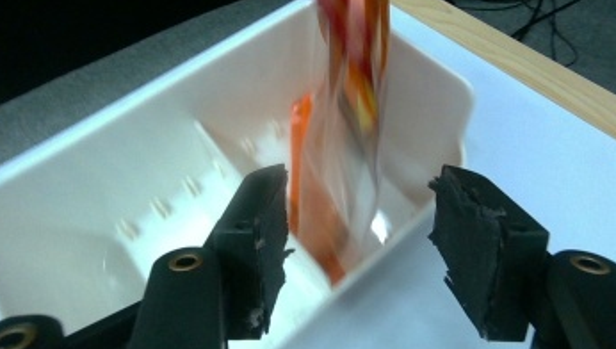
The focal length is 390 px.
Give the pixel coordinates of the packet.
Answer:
(351, 100)

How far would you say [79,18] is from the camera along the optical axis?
1047mm

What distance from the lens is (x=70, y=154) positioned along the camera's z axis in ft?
0.680

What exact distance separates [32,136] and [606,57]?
179.1cm

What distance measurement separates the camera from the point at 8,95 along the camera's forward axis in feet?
3.573

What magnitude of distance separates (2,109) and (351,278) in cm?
149.2

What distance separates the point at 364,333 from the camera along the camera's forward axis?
8.90 inches

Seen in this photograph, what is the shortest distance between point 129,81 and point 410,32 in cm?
118.3

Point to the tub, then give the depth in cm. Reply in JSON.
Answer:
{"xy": [81, 198], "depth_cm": 22.9}

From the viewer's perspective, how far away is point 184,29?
141.8cm

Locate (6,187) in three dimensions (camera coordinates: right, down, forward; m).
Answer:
(-0.149, 0.007, 0.195)

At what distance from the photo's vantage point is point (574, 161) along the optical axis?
273mm

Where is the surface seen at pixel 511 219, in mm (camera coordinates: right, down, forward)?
(39, 9, 72)

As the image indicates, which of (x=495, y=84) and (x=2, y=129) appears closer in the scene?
(x=495, y=84)

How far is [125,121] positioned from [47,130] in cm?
122.8

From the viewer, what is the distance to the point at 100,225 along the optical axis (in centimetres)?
25.3

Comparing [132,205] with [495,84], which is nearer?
[132,205]

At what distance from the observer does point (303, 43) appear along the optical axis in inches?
10.48

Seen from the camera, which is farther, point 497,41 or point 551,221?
point 497,41
